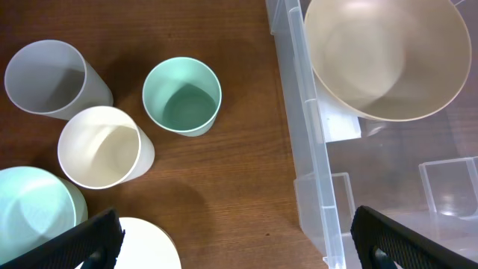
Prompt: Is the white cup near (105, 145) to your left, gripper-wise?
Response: Yes.

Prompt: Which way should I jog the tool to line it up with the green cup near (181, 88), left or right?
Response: Left.

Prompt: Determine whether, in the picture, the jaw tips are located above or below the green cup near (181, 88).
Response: Below.

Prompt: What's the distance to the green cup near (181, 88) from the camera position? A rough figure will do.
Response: ~12 inches.

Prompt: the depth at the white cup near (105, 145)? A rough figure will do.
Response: ~11 inches.

